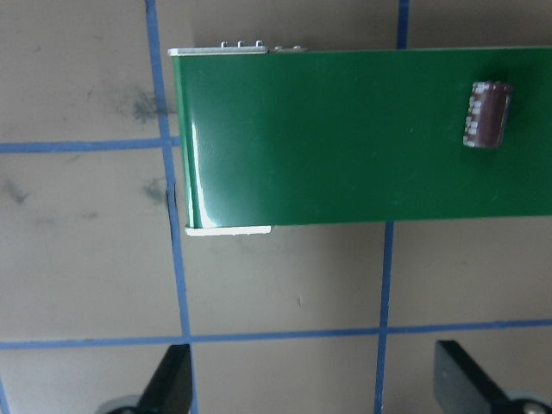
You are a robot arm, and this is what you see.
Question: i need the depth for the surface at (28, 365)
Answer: 50.1cm.

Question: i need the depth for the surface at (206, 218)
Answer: 36.9cm.

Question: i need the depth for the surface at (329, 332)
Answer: 49.7cm.

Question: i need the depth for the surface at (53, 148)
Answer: 41.8cm.

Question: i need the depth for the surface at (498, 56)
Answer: 33.6cm.

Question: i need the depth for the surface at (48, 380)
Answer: 50.9cm.

